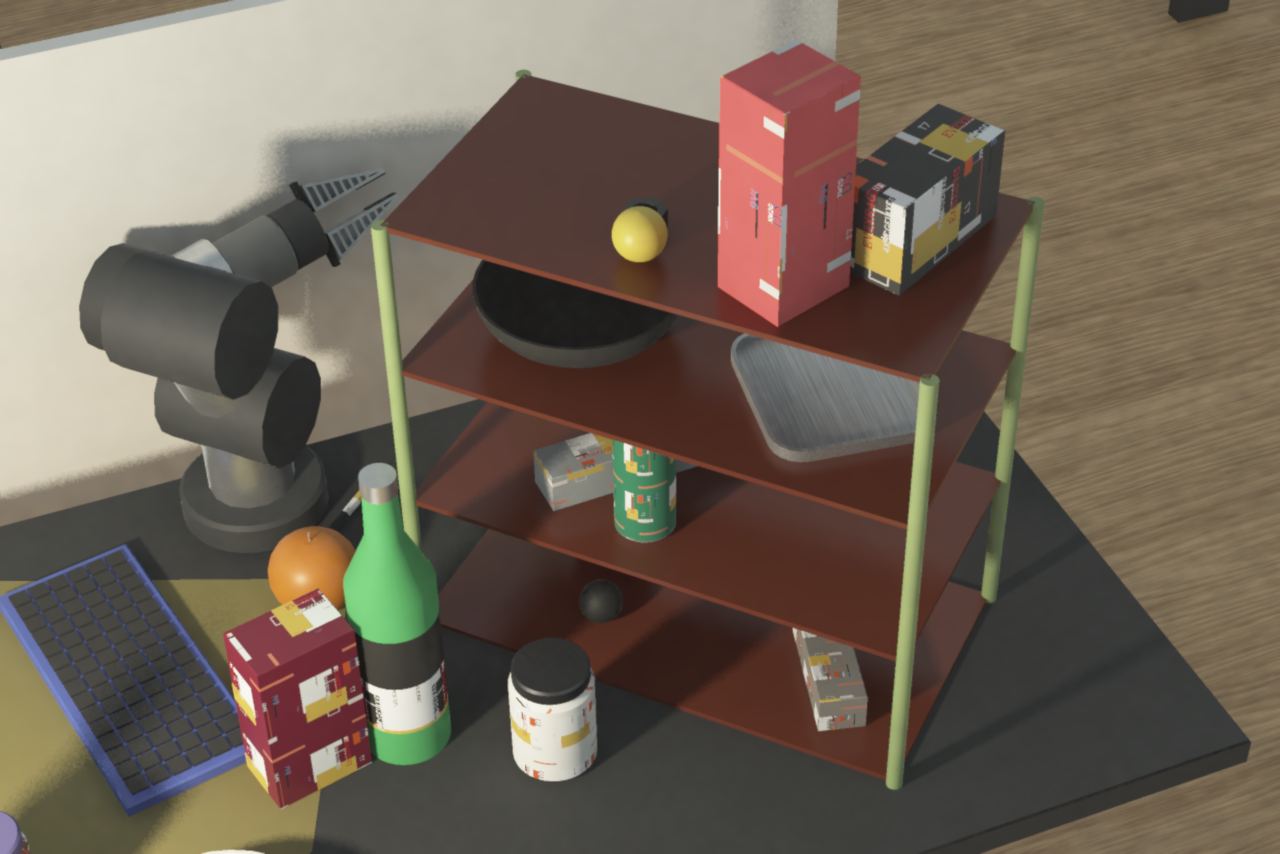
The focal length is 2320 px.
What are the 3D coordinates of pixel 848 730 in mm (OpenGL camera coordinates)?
(181, -264, -2013)

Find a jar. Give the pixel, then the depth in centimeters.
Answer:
(552, 709), 191.8 centimeters

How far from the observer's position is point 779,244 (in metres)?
1.682

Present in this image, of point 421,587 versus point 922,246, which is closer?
point 922,246

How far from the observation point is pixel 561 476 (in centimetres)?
199.2

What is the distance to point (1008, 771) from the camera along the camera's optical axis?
1982 millimetres

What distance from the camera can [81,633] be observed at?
209.7 centimetres

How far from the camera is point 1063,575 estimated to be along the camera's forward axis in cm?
216.1

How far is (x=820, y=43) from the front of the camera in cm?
247.2

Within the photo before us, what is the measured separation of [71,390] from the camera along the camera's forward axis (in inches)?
93.53

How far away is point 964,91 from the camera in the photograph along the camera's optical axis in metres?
3.941

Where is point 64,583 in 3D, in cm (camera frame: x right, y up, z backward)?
(-53.3, -14.5, -214.6)

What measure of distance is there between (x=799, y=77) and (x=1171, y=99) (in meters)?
2.422

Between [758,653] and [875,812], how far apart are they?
202mm

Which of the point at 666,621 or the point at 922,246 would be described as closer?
the point at 922,246

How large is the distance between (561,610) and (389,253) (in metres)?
0.433

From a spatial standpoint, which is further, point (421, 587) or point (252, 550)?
point (252, 550)

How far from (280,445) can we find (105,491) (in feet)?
1.367
